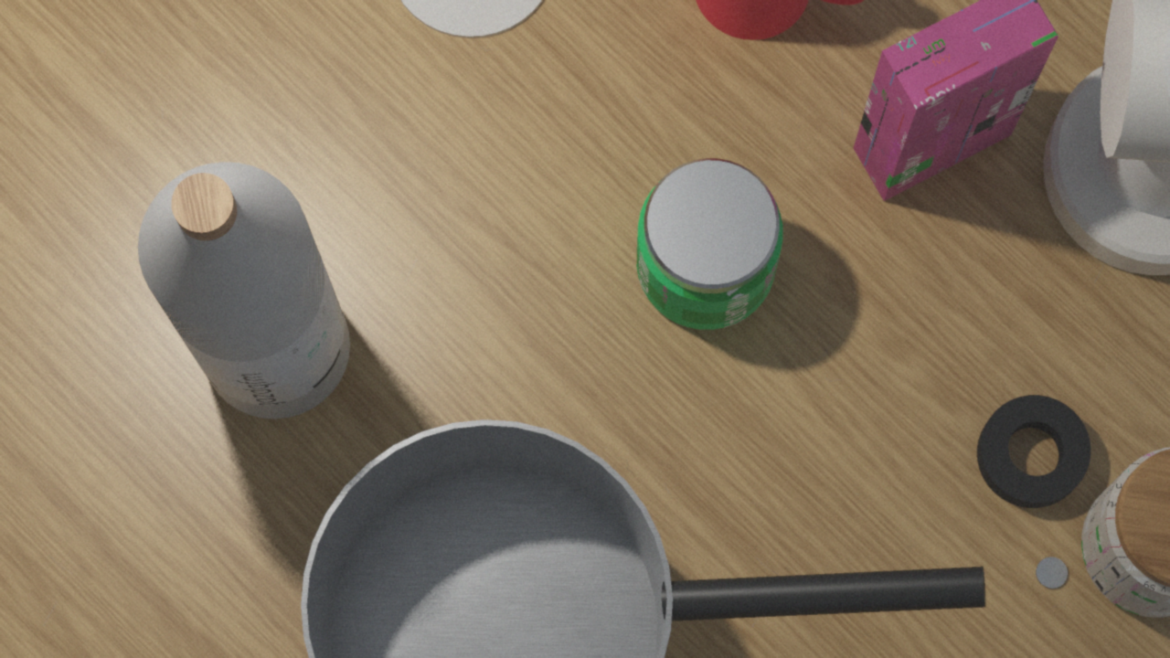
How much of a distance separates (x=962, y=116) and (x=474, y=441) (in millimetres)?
329

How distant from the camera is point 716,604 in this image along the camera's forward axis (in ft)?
4.910

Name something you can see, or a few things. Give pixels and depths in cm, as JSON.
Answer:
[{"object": "coin", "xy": [1051, 572], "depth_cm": 161.6}, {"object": "bottle", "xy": [246, 288], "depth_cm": 139.8}]

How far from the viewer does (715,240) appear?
5.143 feet

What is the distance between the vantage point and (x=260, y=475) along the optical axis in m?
1.634

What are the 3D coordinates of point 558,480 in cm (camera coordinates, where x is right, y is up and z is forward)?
(-1.5, -8.8, 162.8)

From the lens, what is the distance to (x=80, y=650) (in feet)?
5.288

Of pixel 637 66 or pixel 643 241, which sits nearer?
pixel 643 241

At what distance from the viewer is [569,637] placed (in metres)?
1.607

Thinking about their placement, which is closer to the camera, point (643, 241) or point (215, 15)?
point (643, 241)

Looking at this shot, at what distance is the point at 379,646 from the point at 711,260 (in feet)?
0.966

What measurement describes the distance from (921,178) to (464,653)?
39.1 cm

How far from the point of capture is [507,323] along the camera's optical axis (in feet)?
5.428

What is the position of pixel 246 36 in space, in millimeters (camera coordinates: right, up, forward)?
(-206, 178, 1697)

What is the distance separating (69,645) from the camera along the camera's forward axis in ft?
5.290

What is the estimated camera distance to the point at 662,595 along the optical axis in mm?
1503

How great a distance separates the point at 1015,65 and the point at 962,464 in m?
0.252
